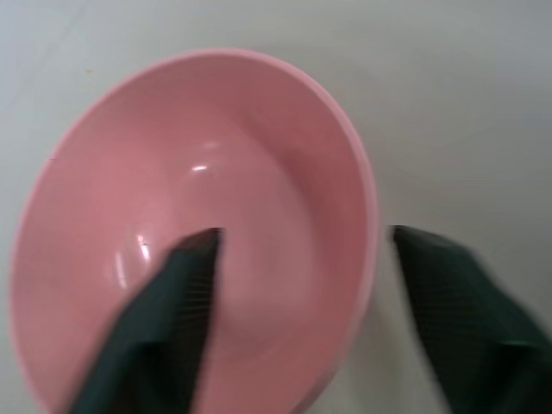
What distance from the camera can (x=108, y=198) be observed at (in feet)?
0.53

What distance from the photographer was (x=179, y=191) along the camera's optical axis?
0.17m

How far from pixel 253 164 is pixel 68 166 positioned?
0.08 m

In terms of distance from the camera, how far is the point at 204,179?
169 millimetres

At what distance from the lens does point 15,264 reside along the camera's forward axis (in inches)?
5.59

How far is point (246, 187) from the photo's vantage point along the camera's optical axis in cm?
15.9

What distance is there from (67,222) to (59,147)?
3.4 centimetres

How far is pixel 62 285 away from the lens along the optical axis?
15.1 cm

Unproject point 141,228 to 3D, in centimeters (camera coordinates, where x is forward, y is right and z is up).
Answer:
(16.8, -6.7, -1.0)

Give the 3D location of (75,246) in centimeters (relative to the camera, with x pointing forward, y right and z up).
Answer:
(15.7, -9.3, -1.8)

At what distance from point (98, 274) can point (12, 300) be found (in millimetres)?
34

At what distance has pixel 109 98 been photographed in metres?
0.14

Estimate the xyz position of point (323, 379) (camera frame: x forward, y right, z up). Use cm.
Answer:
(8.2, 1.2, -4.2)

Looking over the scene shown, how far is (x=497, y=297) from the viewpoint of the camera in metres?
0.07

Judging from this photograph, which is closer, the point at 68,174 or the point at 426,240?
the point at 426,240

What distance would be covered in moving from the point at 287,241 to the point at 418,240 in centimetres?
6.5

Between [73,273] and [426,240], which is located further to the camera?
[73,273]

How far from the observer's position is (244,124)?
151 mm

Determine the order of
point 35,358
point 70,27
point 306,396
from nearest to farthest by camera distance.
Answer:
point 306,396
point 35,358
point 70,27

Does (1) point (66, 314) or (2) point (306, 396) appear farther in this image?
(1) point (66, 314)

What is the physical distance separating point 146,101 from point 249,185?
0.190 feet

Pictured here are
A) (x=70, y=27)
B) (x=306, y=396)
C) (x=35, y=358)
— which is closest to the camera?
(x=306, y=396)
